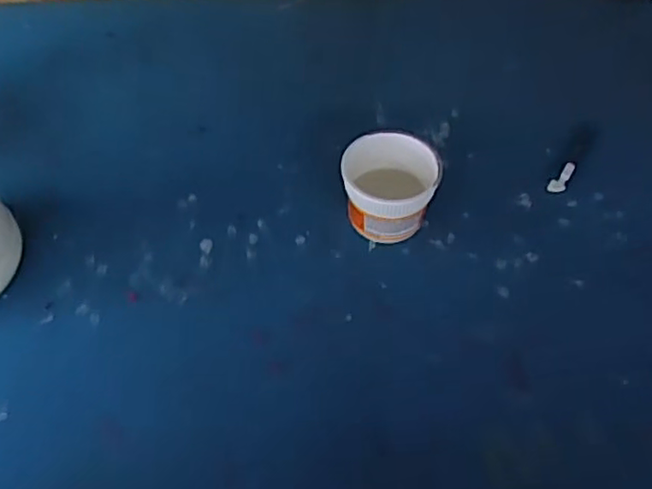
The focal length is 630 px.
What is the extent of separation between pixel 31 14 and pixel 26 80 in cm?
12.8

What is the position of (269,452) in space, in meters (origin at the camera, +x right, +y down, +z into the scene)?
(-0.048, 0.177, 0.521)

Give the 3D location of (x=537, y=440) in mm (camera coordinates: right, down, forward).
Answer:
(180, 167, 519)

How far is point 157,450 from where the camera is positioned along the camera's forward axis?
1.705 ft

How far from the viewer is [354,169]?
617 millimetres

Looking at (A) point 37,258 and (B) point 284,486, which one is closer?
(B) point 284,486

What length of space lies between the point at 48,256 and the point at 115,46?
1.121 feet

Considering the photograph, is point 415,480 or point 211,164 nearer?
point 415,480

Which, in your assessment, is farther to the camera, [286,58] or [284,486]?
[286,58]

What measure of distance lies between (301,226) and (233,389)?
19.0 centimetres

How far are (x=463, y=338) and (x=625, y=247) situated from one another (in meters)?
0.213

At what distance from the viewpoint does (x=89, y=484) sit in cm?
49.8

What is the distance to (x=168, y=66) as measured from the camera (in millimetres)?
822

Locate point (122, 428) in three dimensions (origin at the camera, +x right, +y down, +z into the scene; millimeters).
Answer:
(-173, 158, 527)

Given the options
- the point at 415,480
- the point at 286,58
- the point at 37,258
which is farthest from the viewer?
the point at 286,58

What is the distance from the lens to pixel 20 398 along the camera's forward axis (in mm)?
541

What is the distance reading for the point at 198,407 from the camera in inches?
21.36

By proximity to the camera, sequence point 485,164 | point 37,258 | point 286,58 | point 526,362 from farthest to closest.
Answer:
point 286,58 > point 485,164 > point 37,258 > point 526,362

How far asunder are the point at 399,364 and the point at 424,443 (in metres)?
0.074

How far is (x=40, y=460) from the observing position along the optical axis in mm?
506

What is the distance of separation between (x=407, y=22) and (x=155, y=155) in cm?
38.3

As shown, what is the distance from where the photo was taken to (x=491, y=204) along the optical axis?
2.222ft

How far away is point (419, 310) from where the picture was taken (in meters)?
0.593
